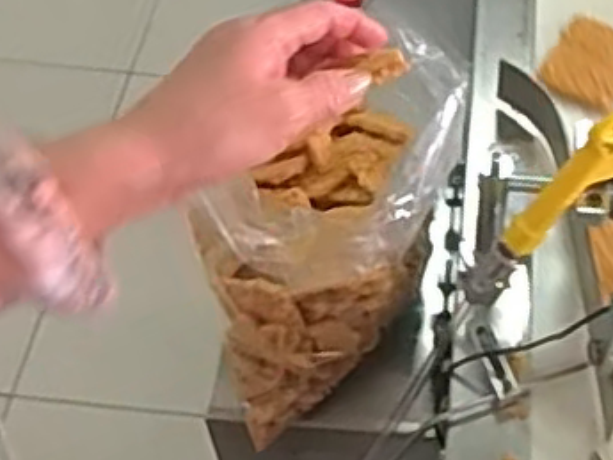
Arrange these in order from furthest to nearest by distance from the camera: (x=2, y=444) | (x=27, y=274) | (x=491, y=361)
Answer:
(x=2, y=444)
(x=491, y=361)
(x=27, y=274)

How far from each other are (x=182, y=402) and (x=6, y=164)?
1123 mm

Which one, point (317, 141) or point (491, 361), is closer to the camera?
point (491, 361)

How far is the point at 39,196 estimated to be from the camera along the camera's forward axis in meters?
0.415

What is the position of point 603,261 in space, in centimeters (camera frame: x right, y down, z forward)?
(21.1, 2.4, 70.8)

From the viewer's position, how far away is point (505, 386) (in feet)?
2.167

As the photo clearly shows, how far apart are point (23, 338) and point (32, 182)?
117.3cm

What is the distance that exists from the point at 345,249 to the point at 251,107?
17.5 centimetres

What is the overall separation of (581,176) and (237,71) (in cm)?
24.2

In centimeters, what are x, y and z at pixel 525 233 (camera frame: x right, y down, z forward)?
(13.7, 0.3, 63.0)

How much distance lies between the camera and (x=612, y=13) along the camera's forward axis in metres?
0.864

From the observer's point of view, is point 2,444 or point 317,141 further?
point 2,444

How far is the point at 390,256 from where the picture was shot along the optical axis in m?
0.601

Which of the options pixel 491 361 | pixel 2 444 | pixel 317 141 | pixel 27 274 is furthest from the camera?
pixel 2 444

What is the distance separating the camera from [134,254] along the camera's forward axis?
1549mm

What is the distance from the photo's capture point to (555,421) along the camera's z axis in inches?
25.56

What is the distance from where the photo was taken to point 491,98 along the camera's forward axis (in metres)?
0.799

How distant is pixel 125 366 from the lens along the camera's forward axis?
1527 millimetres

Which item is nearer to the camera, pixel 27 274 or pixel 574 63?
pixel 27 274

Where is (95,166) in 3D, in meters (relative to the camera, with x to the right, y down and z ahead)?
(-0.086, -0.027, 0.434)

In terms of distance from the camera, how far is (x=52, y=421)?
1.513m

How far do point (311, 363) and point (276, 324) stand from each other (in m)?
0.043

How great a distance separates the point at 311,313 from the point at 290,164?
4.35 inches
